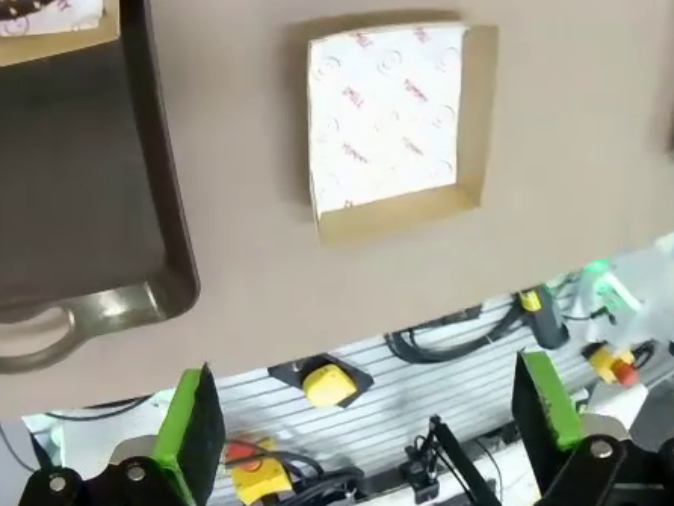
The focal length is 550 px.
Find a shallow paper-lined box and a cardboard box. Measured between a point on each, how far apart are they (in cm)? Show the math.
Shallow paper-lined box: pixel (399, 95), depth ≈ 37.2 cm
Cardboard box: pixel (366, 221), depth ≈ 39.6 cm
Gap in the image plane ≈ 9.0 cm
Depth gap = 39.6 - 37.2 = 2.4 cm
Distance = √(gap in the image plane² + depth gap²) = √(9.0² + 2.4²) = 9.3 cm
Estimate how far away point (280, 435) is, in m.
0.722
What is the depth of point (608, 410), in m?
1.062
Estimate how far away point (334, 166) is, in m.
0.379
